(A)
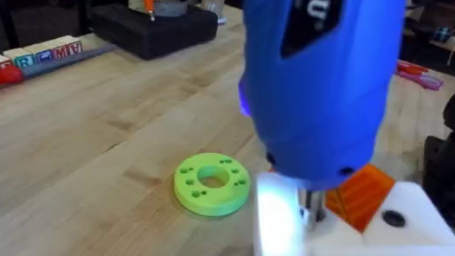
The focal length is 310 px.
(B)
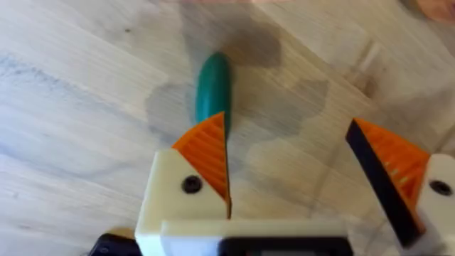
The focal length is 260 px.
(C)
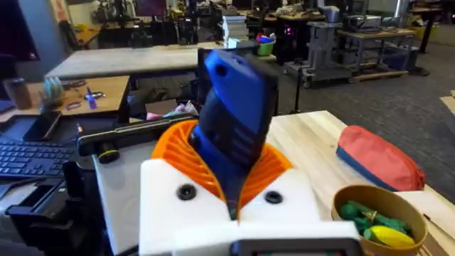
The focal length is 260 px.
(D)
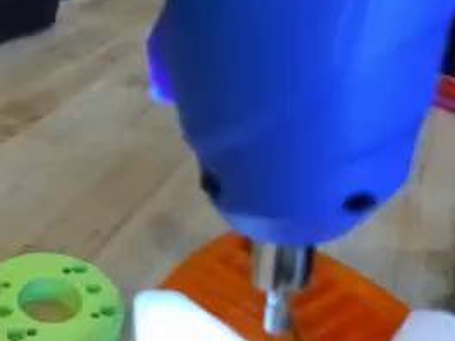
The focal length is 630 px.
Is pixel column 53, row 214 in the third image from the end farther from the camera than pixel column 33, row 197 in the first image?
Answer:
No.
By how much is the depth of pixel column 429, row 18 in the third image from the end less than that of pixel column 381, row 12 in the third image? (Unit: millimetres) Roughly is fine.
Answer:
3811 mm.
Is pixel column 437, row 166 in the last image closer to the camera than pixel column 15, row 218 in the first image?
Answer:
No.
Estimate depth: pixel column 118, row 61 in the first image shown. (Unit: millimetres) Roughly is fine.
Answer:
620 mm.
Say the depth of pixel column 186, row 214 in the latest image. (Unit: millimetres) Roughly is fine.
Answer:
501 mm.
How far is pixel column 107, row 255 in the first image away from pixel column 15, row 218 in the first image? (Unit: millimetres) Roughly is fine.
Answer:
103 mm.
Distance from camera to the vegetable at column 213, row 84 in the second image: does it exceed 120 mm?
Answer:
Yes.
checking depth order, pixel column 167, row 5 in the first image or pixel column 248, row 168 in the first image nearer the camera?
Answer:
Pixel column 248, row 168 in the first image.
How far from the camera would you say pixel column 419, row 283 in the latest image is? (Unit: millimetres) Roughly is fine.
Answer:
506 mm.
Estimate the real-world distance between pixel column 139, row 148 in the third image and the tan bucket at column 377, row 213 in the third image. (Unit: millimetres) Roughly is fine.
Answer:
436 mm.
